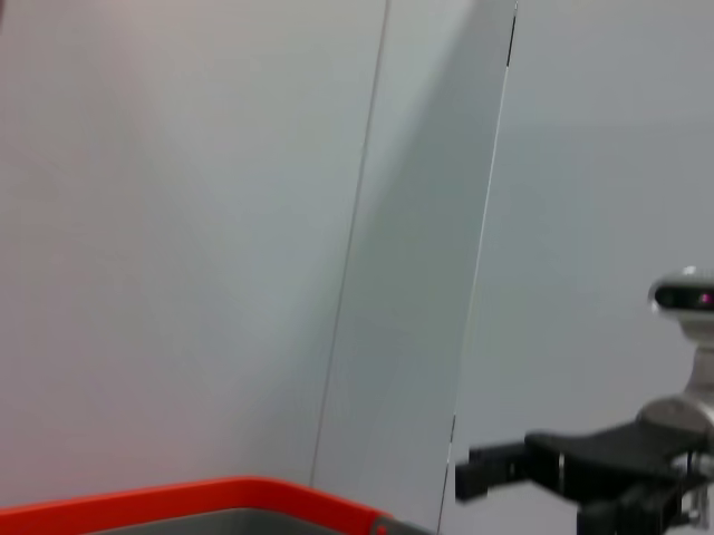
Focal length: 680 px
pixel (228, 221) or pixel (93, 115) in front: pixel (93, 115)
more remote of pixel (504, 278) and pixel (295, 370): pixel (504, 278)
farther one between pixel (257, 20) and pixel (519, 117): pixel (519, 117)
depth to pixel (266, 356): 65 cm
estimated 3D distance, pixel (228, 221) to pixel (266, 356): 14 cm
